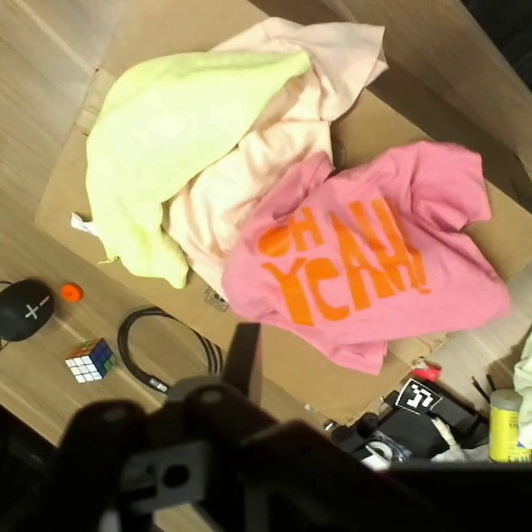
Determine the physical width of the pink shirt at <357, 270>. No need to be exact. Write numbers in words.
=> twenty-three centimetres
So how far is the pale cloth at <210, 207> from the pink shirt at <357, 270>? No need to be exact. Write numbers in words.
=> fifteen centimetres
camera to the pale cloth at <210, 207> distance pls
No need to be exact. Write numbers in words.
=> fifty-one centimetres
